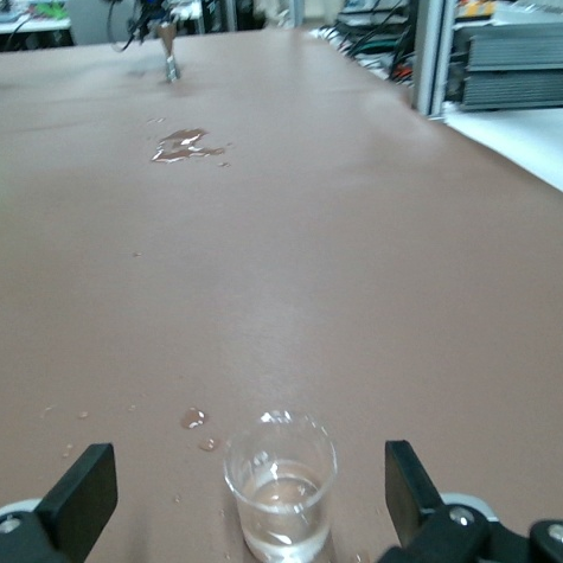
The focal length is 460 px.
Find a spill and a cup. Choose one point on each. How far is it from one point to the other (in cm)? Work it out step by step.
Spill: at (176, 147), depth: about 70.8 cm
Cup: at (281, 462), depth: about 26.7 cm
Offset across the image: about 35.2 cm
Depth offset = 70.8 - 26.7 = 44.1 cm
Total distance = sqrt(offset across the image^2 + depth offset^2) = sqrt(35.2^2 + 44.1^2) = 56.4 cm
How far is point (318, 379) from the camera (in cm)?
31.6
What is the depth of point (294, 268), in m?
0.426
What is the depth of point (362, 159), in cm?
62.7
